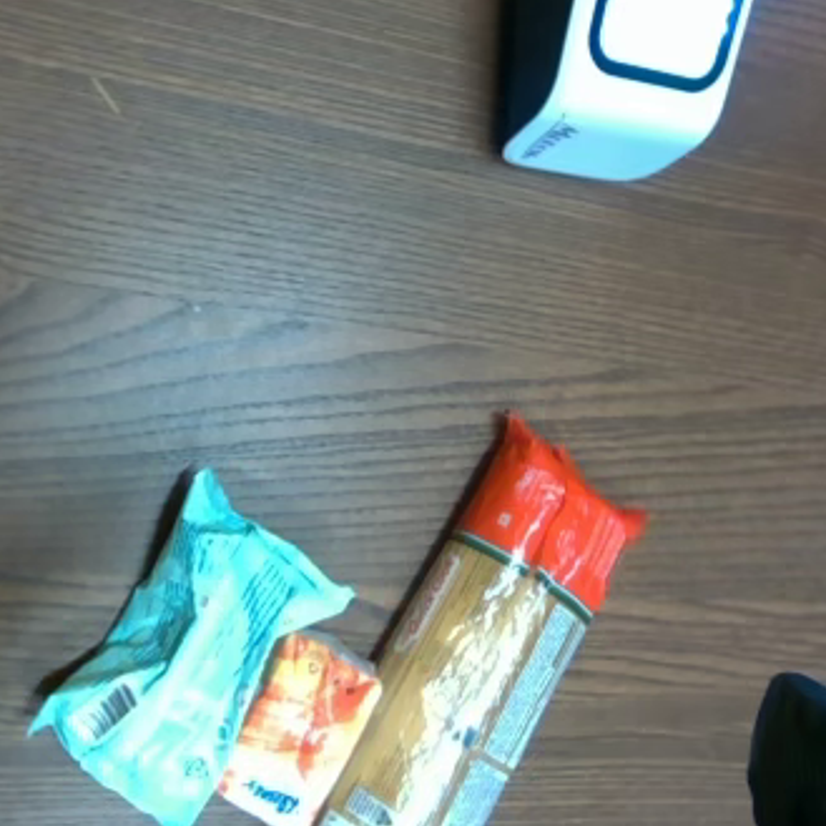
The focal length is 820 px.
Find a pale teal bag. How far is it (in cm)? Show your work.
Position in the image: (144, 714)
Endpoints: (100, 781), (275, 535)
Span in pixels = √((275 − 100)² + (781 − 535)²) = 302 px
True span ≈ 12.1 cm
Distance = focal length × true span / span in pixels = 820 × 12.1 / 302 = 32.9 cm
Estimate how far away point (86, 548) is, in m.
0.344
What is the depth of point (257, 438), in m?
0.366
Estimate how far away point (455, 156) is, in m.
0.396
